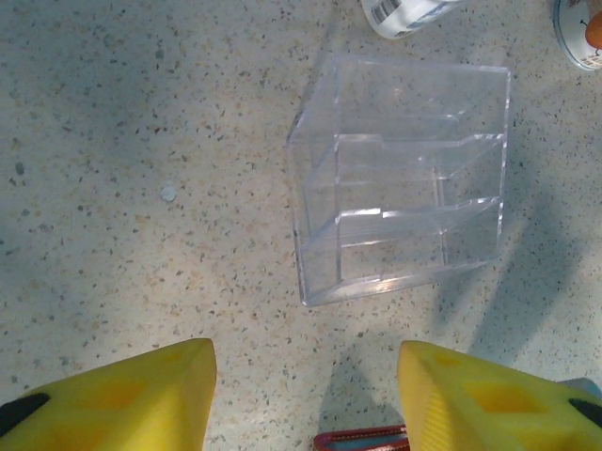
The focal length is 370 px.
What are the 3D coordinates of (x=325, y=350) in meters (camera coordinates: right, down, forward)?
(0.015, 0.074, 0.214)

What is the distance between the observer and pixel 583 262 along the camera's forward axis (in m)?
0.300

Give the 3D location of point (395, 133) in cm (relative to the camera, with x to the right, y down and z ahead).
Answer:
(5.9, -5.7, 23.0)

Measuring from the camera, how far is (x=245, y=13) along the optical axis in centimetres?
20.2

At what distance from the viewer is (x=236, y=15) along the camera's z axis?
0.656 ft

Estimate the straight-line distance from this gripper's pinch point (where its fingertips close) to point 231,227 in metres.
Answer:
0.115

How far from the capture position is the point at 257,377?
0.653ft

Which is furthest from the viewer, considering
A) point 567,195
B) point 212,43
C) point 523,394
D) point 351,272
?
point 567,195

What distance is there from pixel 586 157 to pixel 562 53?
8.8cm

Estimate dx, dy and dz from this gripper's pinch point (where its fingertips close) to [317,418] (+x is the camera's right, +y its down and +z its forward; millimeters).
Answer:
(8, 78, 118)

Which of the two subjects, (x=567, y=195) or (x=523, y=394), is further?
(x=567, y=195)

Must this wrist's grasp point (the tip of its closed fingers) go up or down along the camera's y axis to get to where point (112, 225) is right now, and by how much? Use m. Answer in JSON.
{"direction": "up", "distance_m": 0.034}

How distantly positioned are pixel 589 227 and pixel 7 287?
399 mm

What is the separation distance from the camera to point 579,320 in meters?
0.297

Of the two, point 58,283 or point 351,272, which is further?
point 351,272

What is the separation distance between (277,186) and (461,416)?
162 mm

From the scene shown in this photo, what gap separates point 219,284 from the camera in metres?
0.193

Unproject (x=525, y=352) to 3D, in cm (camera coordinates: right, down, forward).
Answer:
(16.9, 9.6, 27.3)

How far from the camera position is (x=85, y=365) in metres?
0.170

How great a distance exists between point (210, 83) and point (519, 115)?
23.1cm

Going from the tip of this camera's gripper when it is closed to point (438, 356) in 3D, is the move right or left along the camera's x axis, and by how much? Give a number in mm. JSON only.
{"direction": "right", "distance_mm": 28}

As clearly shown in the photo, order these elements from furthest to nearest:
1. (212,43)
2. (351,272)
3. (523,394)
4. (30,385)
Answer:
(351,272)
(212,43)
(30,385)
(523,394)

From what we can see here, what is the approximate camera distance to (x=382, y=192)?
230 mm

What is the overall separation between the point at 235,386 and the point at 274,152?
0.129 metres

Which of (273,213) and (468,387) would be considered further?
(273,213)

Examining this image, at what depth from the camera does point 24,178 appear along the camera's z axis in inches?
6.42
